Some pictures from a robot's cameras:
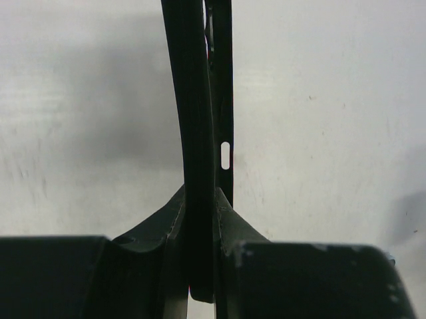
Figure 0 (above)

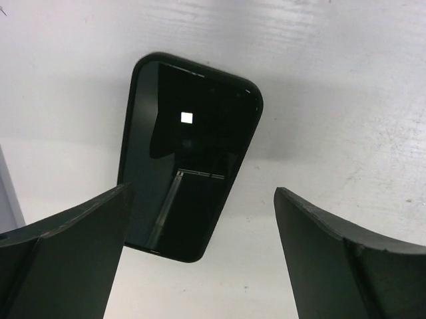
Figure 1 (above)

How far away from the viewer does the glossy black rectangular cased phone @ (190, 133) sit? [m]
0.162 m.
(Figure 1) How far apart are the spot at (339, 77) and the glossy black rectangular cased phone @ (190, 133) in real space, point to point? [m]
0.093 m.
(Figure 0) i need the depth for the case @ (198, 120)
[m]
0.094 m.
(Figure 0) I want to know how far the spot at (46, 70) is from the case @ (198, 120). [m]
0.139 m.
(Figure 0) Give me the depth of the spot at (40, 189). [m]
0.188 m.
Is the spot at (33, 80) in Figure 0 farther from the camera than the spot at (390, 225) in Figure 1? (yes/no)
No.
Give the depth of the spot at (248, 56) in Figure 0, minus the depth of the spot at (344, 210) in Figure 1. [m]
0.033 m.
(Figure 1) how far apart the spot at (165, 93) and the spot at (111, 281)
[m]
0.102 m.
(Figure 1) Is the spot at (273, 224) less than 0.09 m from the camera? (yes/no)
No.
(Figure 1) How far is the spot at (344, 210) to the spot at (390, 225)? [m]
0.040 m.
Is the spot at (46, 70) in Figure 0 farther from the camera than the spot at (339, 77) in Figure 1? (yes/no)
Yes.
